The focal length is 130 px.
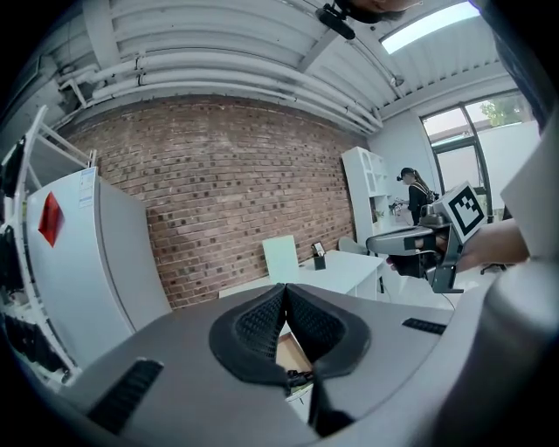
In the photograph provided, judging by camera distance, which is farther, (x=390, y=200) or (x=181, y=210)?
(x=390, y=200)

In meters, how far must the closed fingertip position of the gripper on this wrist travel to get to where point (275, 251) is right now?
0.925

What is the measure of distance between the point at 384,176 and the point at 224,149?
244.1cm

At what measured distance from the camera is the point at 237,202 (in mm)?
1016

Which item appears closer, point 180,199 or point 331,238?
point 180,199

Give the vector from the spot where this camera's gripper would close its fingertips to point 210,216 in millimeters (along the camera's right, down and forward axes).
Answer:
(-538, -100, 806)

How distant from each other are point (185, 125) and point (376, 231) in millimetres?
2412

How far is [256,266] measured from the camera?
107.5 cm

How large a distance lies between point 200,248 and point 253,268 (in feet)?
1.485

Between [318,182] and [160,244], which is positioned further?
[318,182]

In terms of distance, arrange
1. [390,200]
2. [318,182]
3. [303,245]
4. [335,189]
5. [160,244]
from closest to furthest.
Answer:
[160,244], [303,245], [318,182], [335,189], [390,200]

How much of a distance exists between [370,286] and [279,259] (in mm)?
819

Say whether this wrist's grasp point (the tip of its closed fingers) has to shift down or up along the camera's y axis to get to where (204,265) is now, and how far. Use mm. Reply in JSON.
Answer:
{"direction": "down", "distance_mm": 265}

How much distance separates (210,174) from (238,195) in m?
0.285

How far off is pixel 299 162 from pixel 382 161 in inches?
68.04

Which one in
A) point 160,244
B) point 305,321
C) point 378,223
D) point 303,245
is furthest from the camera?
point 378,223

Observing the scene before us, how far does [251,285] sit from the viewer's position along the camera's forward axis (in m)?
0.959

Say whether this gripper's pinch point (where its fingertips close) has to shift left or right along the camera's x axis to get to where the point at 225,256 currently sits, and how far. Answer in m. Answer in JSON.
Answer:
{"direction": "left", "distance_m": 0.442}

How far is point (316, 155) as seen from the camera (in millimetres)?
1466

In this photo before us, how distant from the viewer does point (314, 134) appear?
1.481 m

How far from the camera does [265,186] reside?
3.732ft

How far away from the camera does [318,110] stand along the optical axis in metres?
1.389

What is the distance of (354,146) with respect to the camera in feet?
6.431

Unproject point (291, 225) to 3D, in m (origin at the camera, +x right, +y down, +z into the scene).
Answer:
(0.088, 0.024, 1.256)

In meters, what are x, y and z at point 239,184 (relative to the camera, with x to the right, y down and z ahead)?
(-0.346, -0.316, 1.029)

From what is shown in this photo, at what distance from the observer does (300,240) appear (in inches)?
51.35

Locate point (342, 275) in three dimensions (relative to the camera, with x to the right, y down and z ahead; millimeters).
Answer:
(438, 378, 870)
